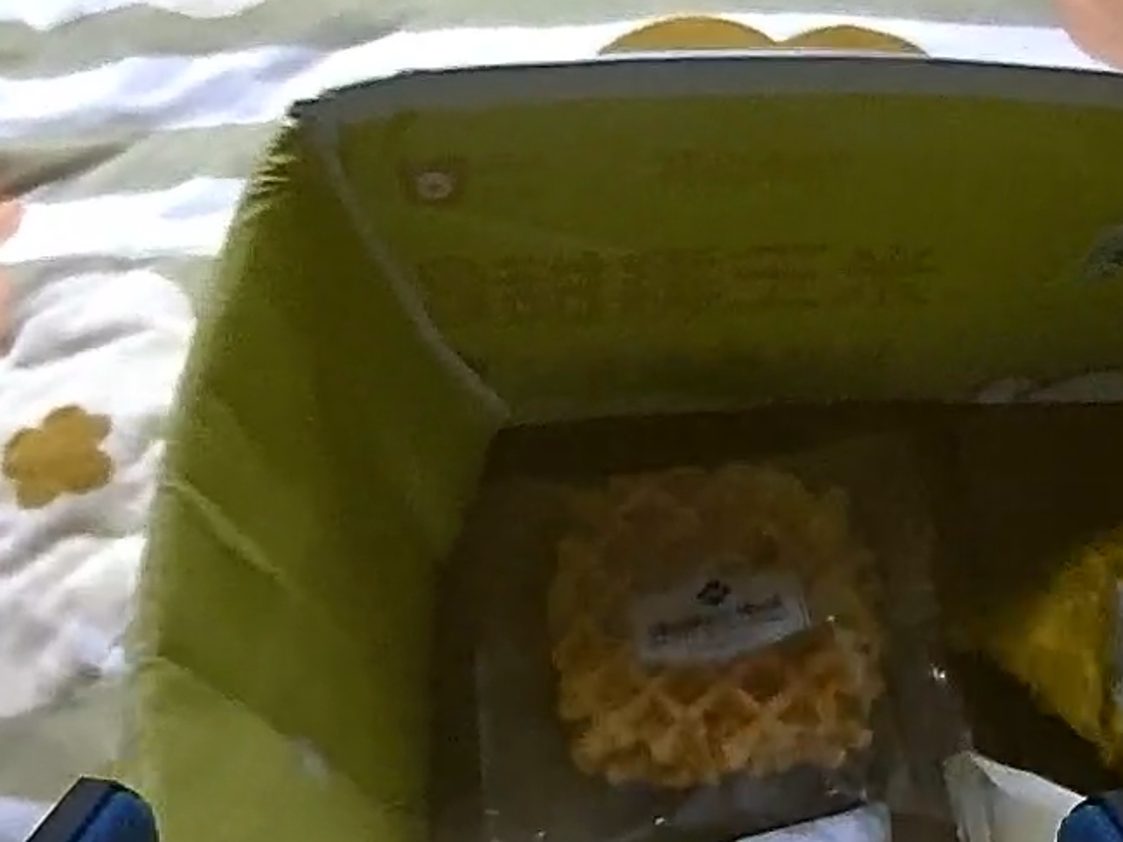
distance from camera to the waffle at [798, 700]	25 centimetres.
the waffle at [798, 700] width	8 centimetres.
